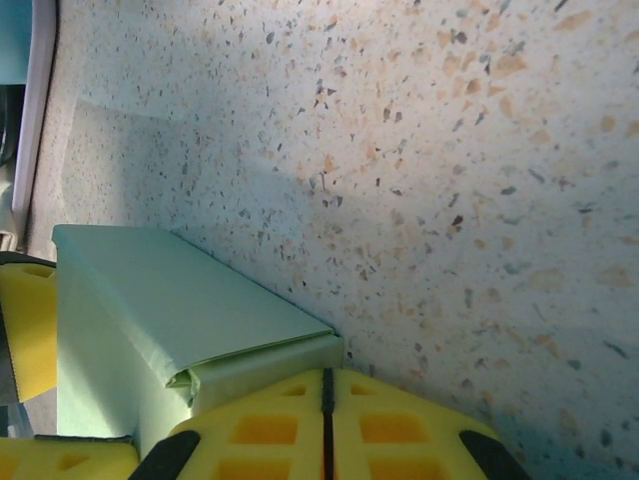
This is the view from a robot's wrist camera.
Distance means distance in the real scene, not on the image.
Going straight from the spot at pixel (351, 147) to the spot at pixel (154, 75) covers 120 millimeters.
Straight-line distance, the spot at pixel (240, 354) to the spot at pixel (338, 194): 43 millimeters.
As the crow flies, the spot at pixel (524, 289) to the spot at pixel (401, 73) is 49 millimeters.
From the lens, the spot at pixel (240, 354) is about 82 millimeters away.
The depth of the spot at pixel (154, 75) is 167 millimeters.
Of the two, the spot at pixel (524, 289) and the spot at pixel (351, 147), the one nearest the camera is the spot at pixel (524, 289).
